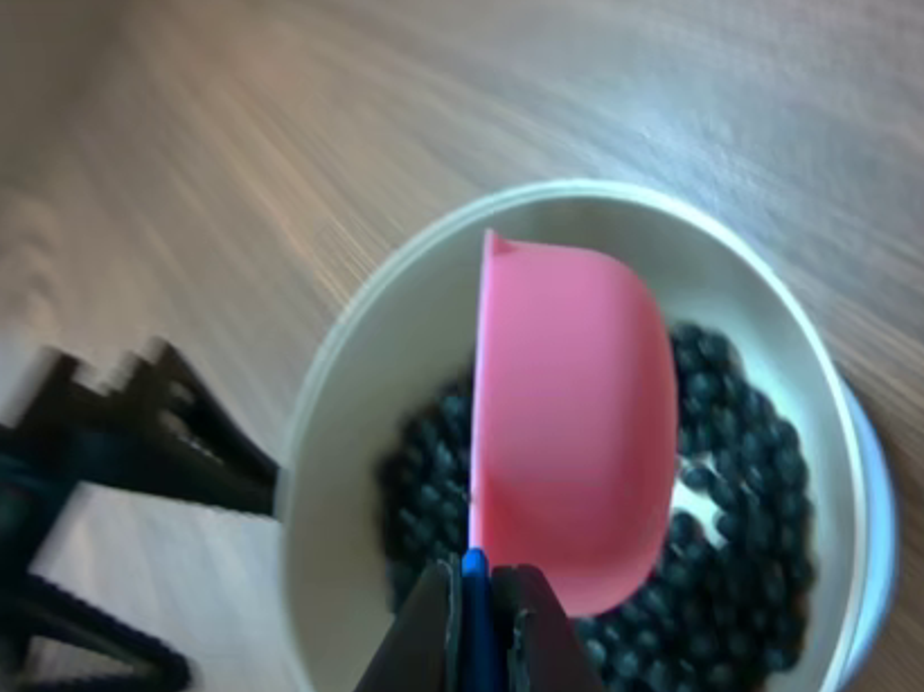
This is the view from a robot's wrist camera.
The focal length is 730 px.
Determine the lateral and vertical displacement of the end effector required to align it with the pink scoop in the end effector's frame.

Jog 1.5 cm right and 1.1 cm up.

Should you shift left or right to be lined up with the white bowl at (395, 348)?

Hmm, left.

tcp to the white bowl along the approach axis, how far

14.4 cm more.

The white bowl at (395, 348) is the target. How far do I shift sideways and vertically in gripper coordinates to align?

Move 3.1 cm left and 3.3 cm down.

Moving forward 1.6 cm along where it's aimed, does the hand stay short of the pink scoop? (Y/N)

Y

